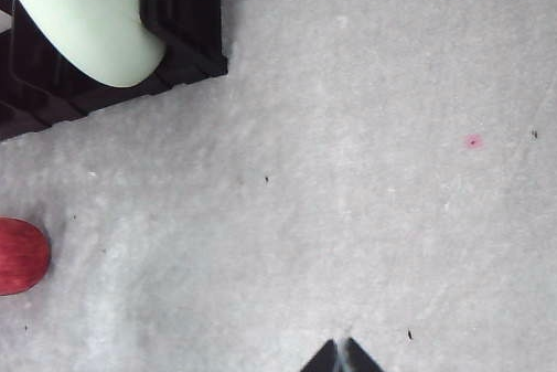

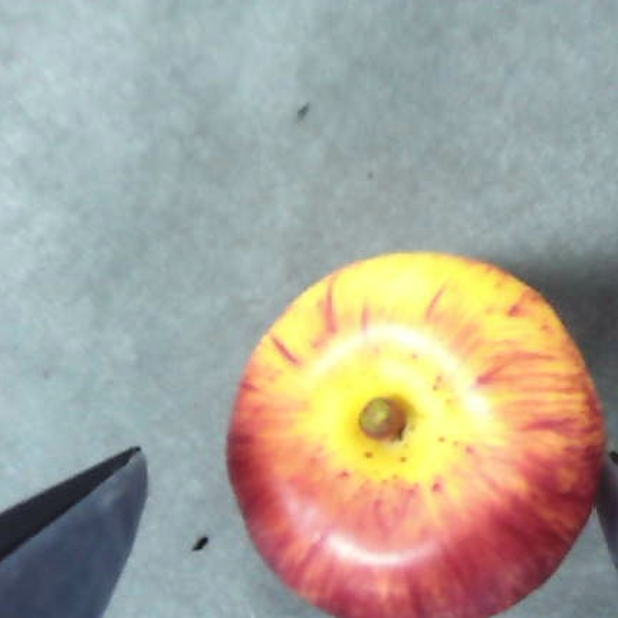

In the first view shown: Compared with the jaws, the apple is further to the left in the image.
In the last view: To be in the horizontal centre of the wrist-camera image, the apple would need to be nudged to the left.
